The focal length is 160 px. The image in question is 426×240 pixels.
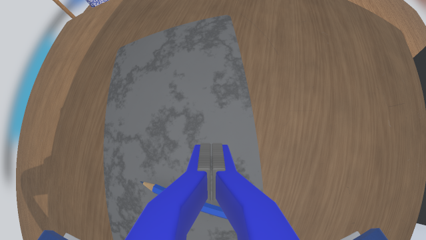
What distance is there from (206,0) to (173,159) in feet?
0.85

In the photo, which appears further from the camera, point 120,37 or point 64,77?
point 64,77

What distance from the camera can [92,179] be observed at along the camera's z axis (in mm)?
178

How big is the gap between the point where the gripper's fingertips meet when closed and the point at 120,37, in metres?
0.29

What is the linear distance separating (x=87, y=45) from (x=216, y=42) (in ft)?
1.08

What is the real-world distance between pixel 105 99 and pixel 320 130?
0.29m

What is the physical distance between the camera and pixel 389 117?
120mm

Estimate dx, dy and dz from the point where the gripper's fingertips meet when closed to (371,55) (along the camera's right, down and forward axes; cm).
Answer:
(24.6, -12.6, 3.6)

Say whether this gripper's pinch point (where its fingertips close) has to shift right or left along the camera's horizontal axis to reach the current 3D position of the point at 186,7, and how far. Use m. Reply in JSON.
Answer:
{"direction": "left", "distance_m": 0.045}

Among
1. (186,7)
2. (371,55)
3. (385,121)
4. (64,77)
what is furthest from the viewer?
(64,77)

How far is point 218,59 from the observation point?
18.4 centimetres

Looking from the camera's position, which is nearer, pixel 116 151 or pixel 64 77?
pixel 116 151

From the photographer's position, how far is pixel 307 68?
0.527 ft

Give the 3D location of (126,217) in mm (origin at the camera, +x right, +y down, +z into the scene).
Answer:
(-109, 123, 155)

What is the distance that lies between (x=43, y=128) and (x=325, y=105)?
0.58m

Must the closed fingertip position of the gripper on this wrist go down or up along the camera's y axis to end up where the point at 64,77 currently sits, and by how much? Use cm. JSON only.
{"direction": "up", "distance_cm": 13.3}

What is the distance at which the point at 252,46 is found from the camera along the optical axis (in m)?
0.18

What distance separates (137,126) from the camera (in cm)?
18.2

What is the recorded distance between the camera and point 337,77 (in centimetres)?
15.0

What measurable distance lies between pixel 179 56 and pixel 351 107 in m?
0.23

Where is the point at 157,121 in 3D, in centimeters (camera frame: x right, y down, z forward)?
(-6.5, 0.1, 17.9)

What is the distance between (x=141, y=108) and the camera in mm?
187

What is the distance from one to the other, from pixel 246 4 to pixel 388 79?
0.26m

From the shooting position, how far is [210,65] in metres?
0.18

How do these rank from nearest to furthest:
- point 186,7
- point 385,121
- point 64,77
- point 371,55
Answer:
point 385,121, point 371,55, point 186,7, point 64,77

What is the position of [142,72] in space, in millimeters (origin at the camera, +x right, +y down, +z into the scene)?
(-98, -66, 203)
